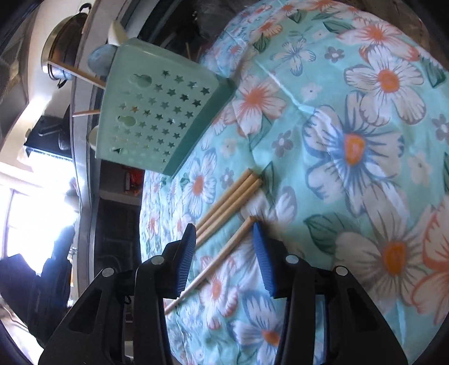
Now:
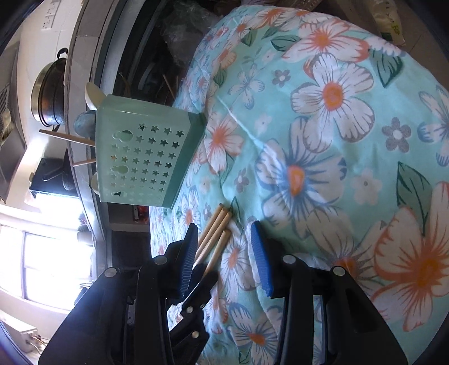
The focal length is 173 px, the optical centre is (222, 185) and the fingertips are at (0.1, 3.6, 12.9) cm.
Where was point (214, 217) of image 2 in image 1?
[237, 184]
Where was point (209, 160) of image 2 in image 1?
[239, 120]
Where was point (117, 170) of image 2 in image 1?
[123, 121]
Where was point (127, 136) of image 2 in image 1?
[145, 82]
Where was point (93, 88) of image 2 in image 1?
[119, 27]
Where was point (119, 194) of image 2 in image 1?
[119, 151]
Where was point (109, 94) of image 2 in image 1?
[134, 37]
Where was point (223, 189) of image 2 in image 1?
[254, 152]
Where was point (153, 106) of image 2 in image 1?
[180, 57]
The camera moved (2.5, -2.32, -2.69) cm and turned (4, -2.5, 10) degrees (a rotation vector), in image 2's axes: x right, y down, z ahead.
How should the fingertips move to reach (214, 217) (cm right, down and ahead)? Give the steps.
Match in image 1: (237, 184)
Lens distortion: small
Corrected for the turn = (237, 184) rotated by (-4, 2.5, -10) degrees = (245, 193)
Disparity in x = 245 − 214 = 31 px
Pixels from centre = 245 − 222 = 23 px
Depth = (focal length × move right − pixels from centre × move ahead) / disparity = (173 × 2.5 − 23 × (-2.69)) / 31 = (432.5 − (-61.87)) / 31 = 494.37 / 31 = 15.9 cm
Right of the camera = (x − centre x) × depth / focal length = (214 − 222) × 15.9 / 173 = -0.7 cm
Down from the camera = (y − centre y) × depth / focal length = (217 − 185) × 15.9 / 173 = 2.9 cm
Offset = (right, down, depth) − fingertips = (-0.7, 2.9, 15.9) − (0.1, 3.6, 12.9) = (-0.8, -0.7, 3.0) cm
Between the fingers? no
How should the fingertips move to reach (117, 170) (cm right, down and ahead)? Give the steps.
Match in image 1: (123, 121)
Lens distortion: too large to triangulate
Depth ≈ 21.5 cm
Right of the camera ≈ -15.0 cm
Down from the camera ≈ -2.1 cm
Offset = (right, down, depth) − fingertips = (-15.0, -2.1, 21.5) − (0.1, 3.6, 12.9) = (-15.1, -5.7, 8.6) cm
Between the fingers? no
